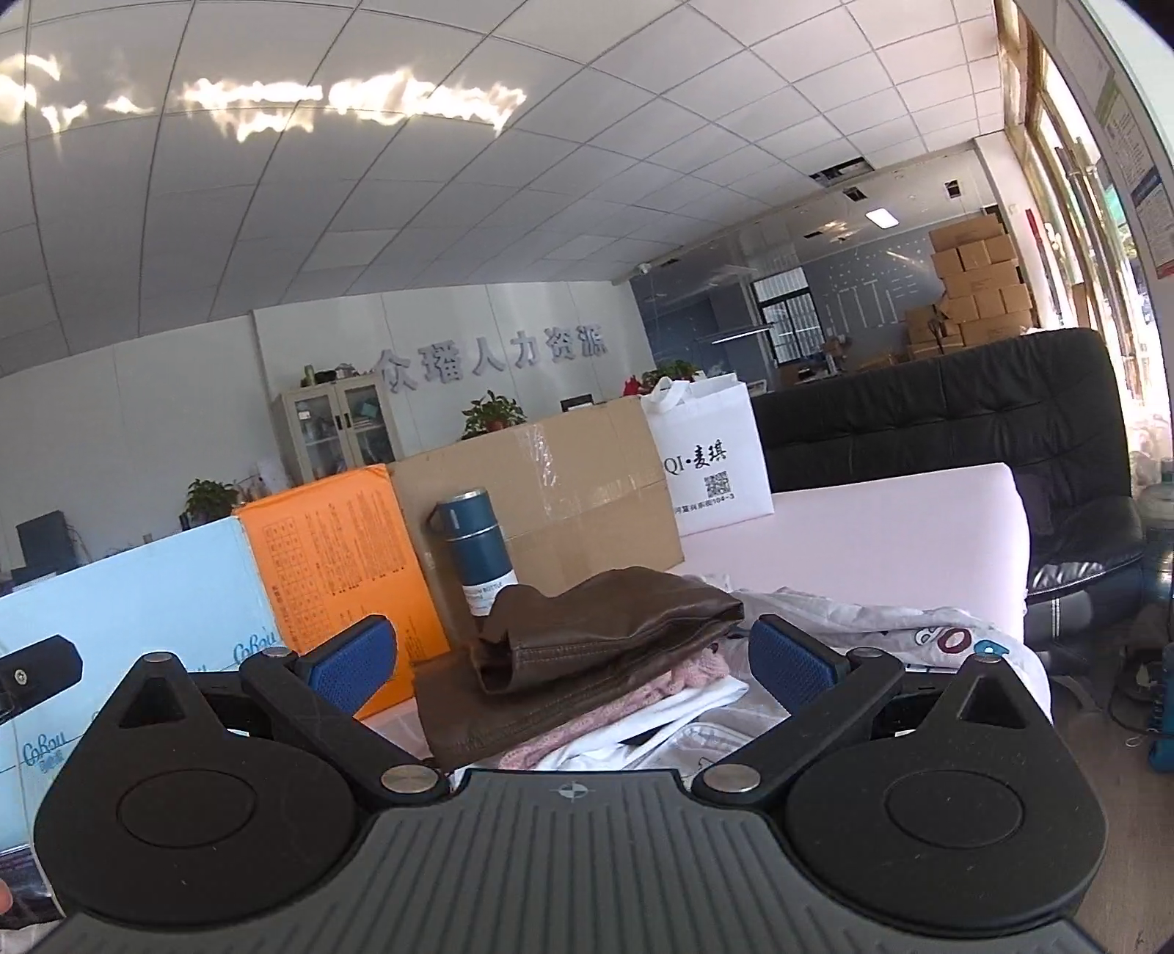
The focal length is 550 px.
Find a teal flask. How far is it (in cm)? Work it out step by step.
Location: (477, 558)
Edges: (454, 561), (504, 544)
Size in the image = sqrt((504 - 454)^2 + (561 - 544)^2) = 53 px
Physical size: about 6.1 cm
Depth = focal length * physical size / size in the image = 550 * 6.1 / 53 = 63.3 cm
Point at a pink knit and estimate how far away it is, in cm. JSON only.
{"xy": [660, 686], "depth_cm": 38.7}
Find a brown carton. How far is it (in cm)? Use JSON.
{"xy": [543, 499], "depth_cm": 73.7}
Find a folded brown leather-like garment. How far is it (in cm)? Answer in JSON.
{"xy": [587, 653], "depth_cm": 35.2}
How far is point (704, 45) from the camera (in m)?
1.933
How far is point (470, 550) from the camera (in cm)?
60.6
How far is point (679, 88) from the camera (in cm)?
233.3
